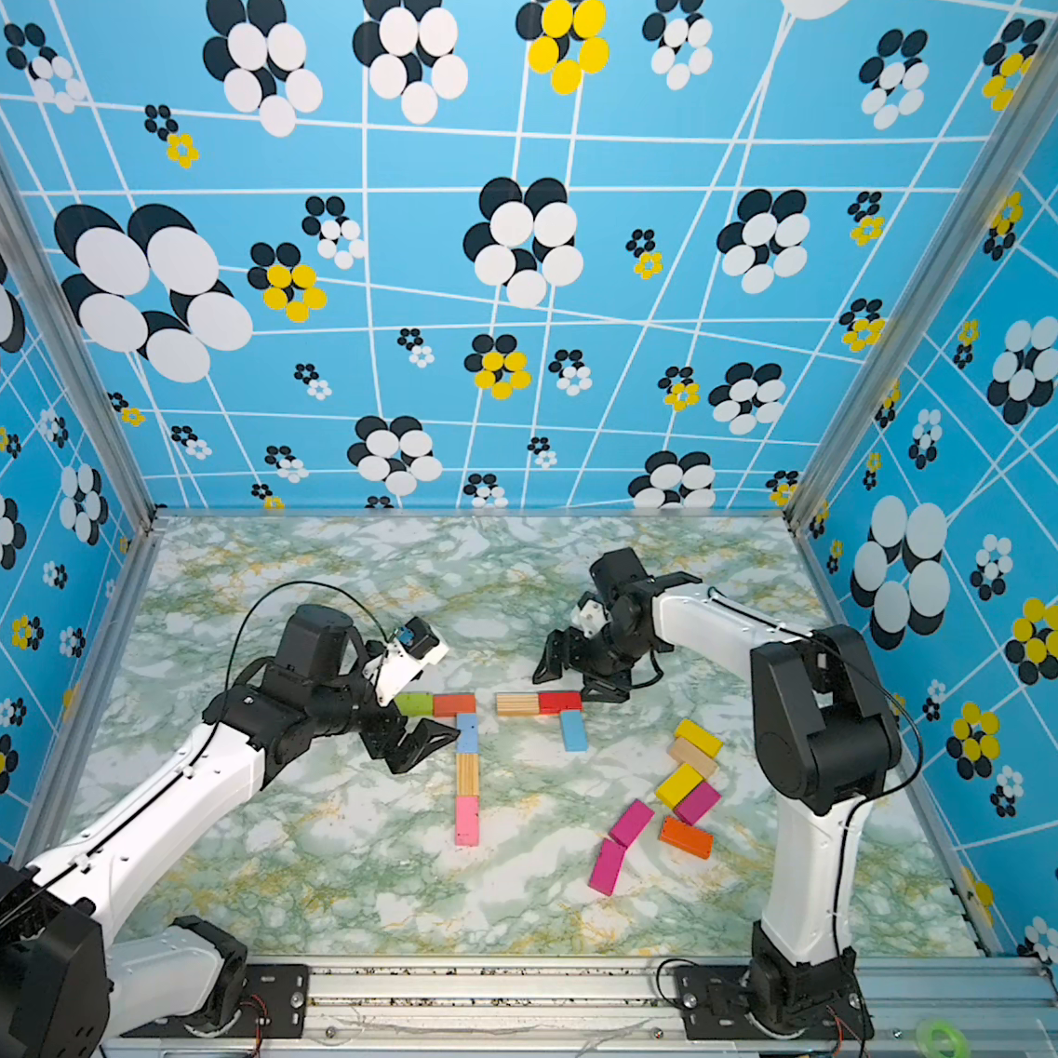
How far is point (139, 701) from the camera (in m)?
0.995
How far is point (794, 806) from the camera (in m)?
0.576
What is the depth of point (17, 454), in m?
0.910
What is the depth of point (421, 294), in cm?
96.6
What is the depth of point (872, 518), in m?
1.070
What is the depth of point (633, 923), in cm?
80.4
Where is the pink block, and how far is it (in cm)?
(466, 810), 88.5 cm
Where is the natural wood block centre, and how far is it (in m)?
(510, 704), 0.981 m
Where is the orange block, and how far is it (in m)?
(701, 843), 0.863 m
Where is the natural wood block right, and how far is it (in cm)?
(697, 759), 91.9 cm
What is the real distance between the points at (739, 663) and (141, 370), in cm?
92.6
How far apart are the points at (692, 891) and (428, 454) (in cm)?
75.9
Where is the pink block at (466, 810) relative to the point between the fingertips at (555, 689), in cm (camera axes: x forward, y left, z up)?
-9.8, 13.4, -13.9
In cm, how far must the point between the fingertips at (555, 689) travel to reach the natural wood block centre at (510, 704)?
6.9
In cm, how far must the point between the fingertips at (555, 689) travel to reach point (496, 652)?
11.0
